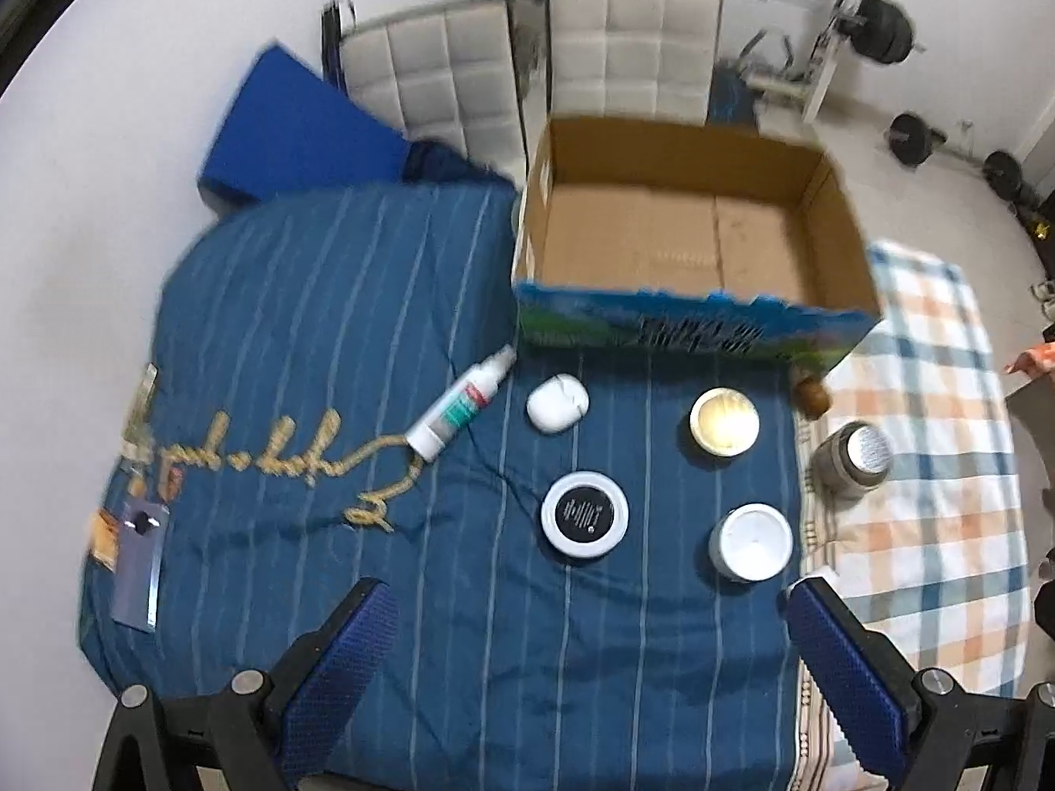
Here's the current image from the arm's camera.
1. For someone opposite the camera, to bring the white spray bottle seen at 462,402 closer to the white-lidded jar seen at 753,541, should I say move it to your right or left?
left
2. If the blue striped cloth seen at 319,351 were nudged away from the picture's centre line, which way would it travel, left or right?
left
